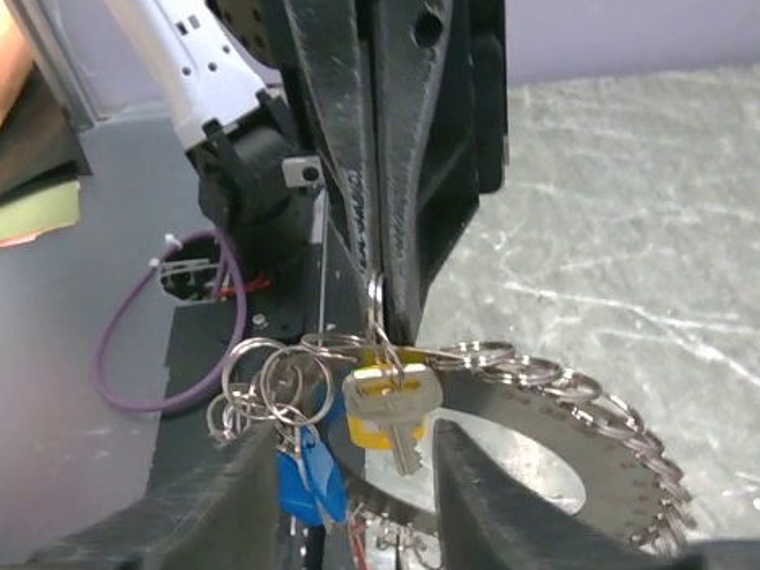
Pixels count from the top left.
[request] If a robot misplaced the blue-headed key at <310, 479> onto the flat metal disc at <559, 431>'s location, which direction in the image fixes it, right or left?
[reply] left
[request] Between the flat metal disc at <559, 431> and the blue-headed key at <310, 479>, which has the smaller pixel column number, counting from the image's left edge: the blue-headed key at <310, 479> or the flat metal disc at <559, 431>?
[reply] the blue-headed key
